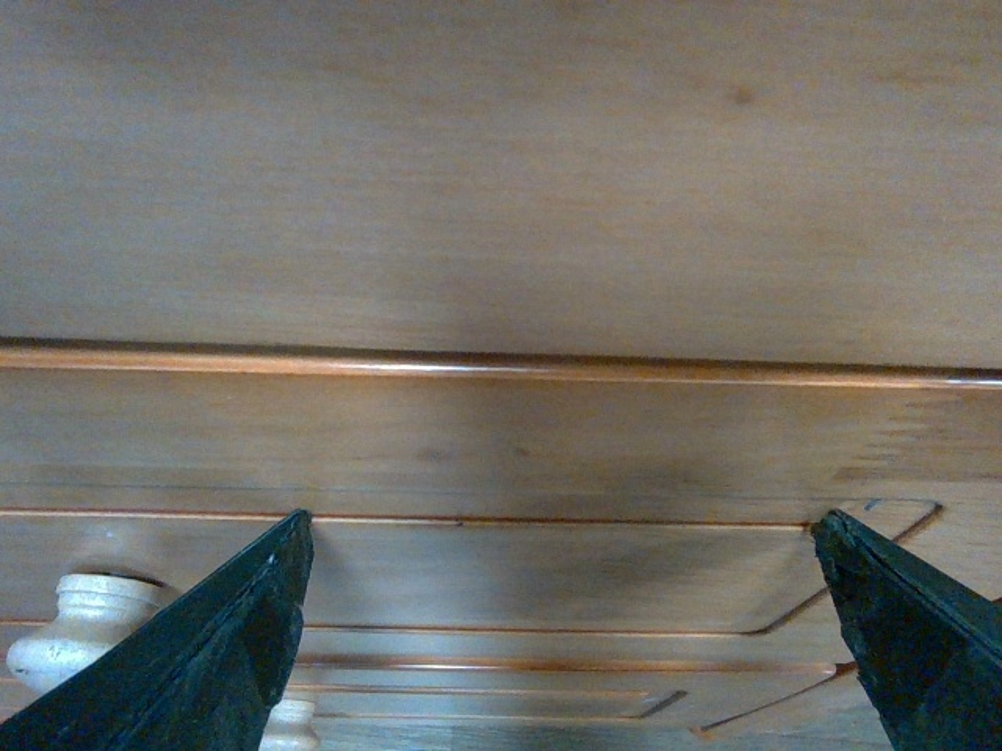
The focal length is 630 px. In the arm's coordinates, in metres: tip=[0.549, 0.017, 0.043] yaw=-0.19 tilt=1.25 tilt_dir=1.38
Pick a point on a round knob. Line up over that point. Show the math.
Round knob: at (102, 609)
Spot straight below the gripper: (550, 522)
Offset right in the image ≈ -0.083 m
Offset up in the image ≈ -0.005 m
Image right, in the arm's axes = (cos(yaw), sin(yaw)) = (cos(-0.19), sin(-0.19)) = (0.982, -0.189)
Image up, in the arm's axes = (-sin(yaw), cos(yaw)) = (0.189, 0.982)
Move = offset right × image right + offset up × image up = -0.083 × (0.982, -0.189) + (-0.005) × (0.189, 0.982) = (-0.082, 0.011) m
Goal = tip + move = (0.549, 0.017) + (-0.082, 0.011) = (0.467, 0.028) m
Length of the move = √((-0.082)² + 0.011²) = 0.083 m
Lined up to begin with (within 0.02 m)? 0.083 ≥ 0.02, so no
